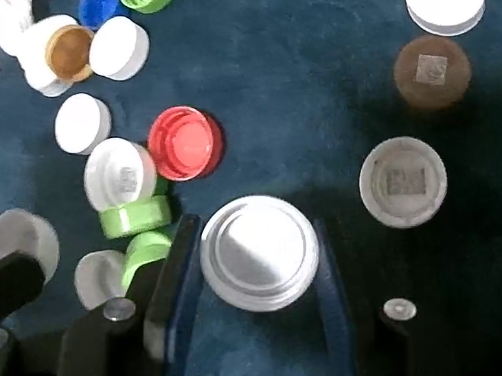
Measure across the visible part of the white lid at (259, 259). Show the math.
Physical span ≈ 3.2 cm
Opposite edges: (259, 195), (259, 312)
Apparent span = 312 - 195 = 117 px
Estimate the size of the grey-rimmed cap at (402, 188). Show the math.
Physical span ≈ 3.0 cm
Opposite edges: (402, 136), (402, 229)
Apparent span = 229 - 136 = 93 px
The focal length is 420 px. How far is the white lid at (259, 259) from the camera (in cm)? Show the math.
Distance from the camera = focal length * physical span / apparent span = 420 * 3.2 / 117 = 11.5 cm
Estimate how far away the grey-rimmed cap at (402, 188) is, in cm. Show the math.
Distance from the camera = focal length * physical span / apparent span = 420 * 3.0 / 93 = 13.5 cm
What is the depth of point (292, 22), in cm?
16.1
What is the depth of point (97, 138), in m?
0.184
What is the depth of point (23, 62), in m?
0.199
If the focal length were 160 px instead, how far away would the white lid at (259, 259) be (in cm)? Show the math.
Distance from the camera = focal length * physical span / apparent span = 160 * 3.2 / 117 = 4.4 cm
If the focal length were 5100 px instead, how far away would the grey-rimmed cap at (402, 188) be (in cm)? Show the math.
Distance from the camera = focal length * physical span / apparent span = 5100 * 3.0 / 93 = 164.5 cm
